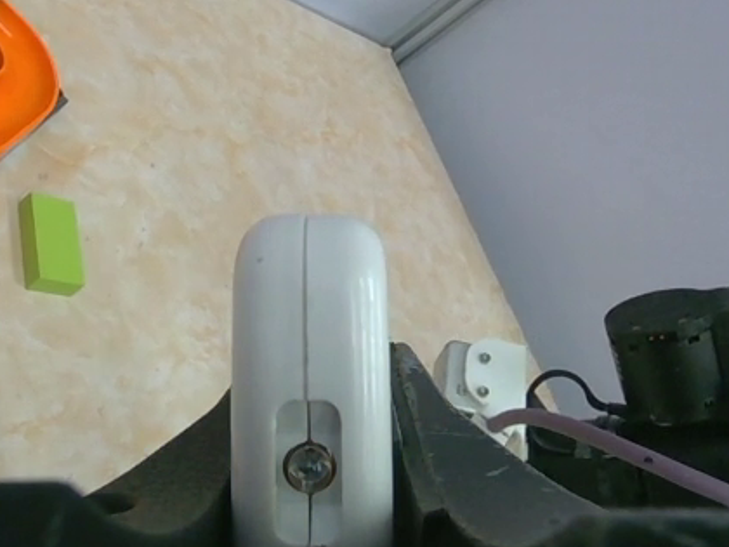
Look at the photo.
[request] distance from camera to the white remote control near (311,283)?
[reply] 8.1 cm
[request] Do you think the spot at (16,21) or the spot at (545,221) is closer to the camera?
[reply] the spot at (16,21)
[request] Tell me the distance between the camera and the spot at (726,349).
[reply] 37.8 cm
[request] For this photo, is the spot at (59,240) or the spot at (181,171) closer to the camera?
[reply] the spot at (59,240)
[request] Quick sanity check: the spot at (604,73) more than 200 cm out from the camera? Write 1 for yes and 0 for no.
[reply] 0
